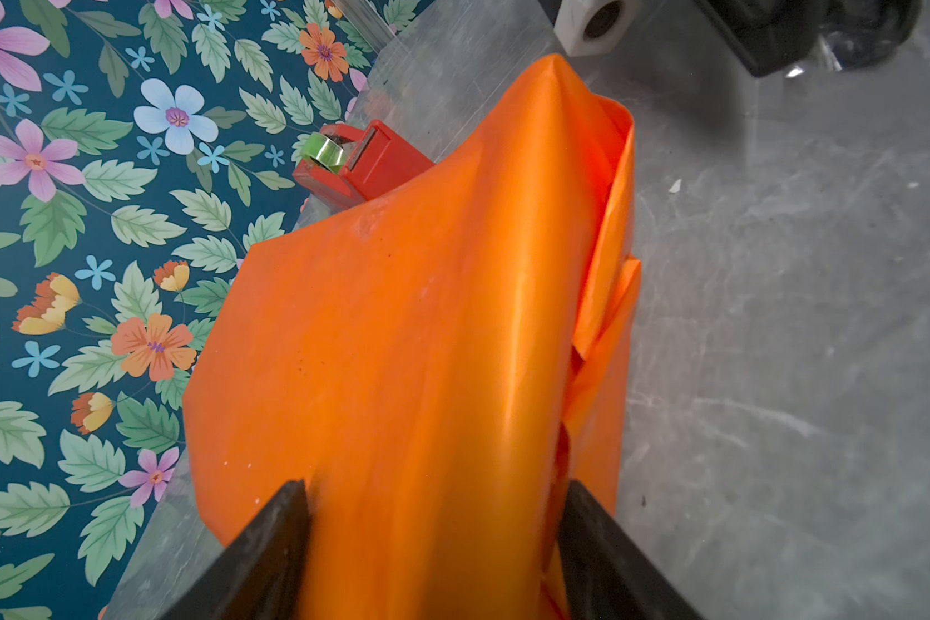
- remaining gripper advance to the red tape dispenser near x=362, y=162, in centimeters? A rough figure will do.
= 20
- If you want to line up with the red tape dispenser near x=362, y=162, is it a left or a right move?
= left
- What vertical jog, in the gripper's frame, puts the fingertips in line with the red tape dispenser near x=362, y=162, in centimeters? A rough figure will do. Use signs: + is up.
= 5
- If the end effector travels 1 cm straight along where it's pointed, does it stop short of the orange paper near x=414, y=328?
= yes
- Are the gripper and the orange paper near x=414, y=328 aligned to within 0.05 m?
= yes
